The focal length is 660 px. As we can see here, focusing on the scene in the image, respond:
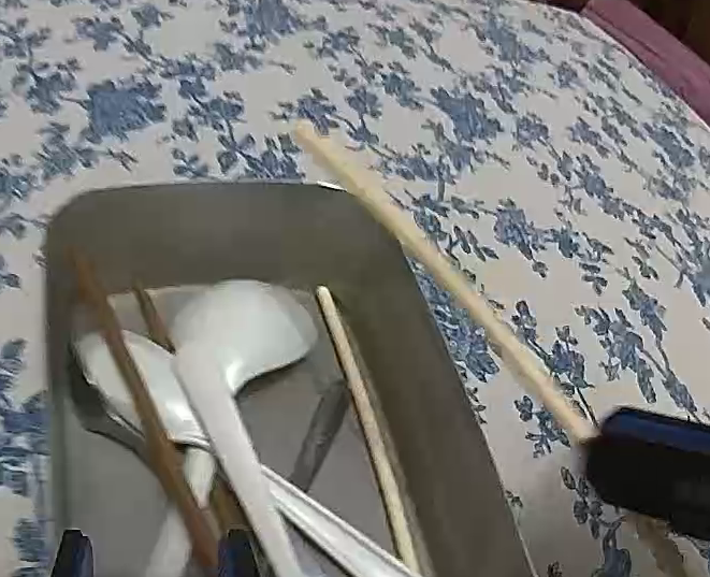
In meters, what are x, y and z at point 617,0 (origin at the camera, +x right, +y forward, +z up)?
(0.660, 1.379, 0.677)

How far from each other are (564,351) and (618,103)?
365 millimetres

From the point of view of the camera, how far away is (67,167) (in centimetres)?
30.5

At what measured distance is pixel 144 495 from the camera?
0.649ft

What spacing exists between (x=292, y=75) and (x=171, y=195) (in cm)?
22.3

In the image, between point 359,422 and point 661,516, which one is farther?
point 359,422

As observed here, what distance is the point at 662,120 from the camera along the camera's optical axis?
0.585 meters

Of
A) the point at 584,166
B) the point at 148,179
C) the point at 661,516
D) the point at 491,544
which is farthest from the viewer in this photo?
the point at 584,166

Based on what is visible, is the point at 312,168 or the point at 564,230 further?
the point at 564,230

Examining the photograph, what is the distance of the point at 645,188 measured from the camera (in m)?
0.462

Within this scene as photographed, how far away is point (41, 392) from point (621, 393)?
258 millimetres

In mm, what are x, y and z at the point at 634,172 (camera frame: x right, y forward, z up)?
(220, 475, 93)

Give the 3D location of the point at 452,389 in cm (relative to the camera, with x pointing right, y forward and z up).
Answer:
(3.1, 20.3, -3.0)

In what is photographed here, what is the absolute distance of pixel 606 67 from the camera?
0.641 meters

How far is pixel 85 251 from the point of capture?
22.5 centimetres

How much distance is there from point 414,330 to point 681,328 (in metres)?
0.218

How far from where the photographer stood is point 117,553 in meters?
0.182

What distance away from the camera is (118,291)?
0.250 meters

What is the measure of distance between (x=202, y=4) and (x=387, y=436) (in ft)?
1.291

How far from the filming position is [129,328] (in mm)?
241

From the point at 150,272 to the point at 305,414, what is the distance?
0.269ft

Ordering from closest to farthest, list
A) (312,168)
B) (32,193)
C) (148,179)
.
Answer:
1. (32,193)
2. (148,179)
3. (312,168)

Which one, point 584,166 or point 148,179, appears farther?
point 584,166
